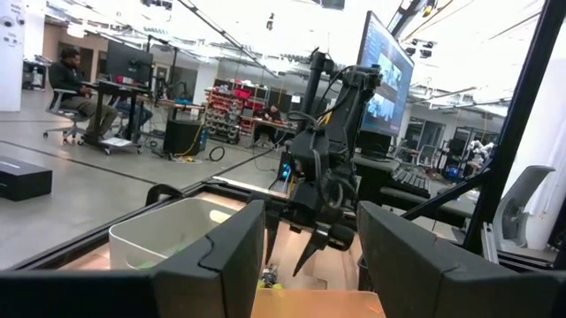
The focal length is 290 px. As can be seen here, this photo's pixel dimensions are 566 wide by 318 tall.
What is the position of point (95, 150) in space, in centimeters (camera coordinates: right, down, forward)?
(-237.7, -13.2, 355.9)

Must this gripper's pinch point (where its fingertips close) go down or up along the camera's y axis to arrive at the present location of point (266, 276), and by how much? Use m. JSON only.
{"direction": "down", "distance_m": 0.168}

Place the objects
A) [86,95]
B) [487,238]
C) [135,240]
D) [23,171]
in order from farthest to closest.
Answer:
[86,95]
[23,171]
[487,238]
[135,240]

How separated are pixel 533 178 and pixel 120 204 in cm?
324.3

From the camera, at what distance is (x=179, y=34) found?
4.95 m

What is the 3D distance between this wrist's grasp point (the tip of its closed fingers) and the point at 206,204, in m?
0.46

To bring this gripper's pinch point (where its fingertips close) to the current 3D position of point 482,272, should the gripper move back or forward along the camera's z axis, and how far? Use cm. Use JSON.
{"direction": "back", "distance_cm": 5.4}

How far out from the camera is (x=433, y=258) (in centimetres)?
6.3

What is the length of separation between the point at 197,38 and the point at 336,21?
7.796 ft

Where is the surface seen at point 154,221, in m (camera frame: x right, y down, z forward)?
(-0.204, 0.094, 0.444)

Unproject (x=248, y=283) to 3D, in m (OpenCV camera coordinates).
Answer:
(-0.010, 0.034, 0.080)

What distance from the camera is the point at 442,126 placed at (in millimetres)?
4515

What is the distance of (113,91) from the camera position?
3.73m

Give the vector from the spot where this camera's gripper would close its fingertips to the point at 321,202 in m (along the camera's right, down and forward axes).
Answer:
(0.048, 0.048, 0.353)

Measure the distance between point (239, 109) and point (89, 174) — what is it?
2.47 metres

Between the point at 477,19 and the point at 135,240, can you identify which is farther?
the point at 477,19

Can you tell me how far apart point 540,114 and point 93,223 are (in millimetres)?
4210

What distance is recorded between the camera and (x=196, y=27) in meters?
4.90

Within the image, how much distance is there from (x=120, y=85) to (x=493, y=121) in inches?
210.35

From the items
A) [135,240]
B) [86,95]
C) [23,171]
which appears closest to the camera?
[135,240]

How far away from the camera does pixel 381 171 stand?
1.14 metres

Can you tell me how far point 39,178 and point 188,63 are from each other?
3376 mm

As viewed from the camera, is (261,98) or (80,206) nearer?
(80,206)

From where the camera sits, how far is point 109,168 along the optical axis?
3.11 m

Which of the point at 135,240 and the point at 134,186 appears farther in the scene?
the point at 134,186

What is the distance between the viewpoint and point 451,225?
1013mm

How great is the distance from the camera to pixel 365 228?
0.315 ft
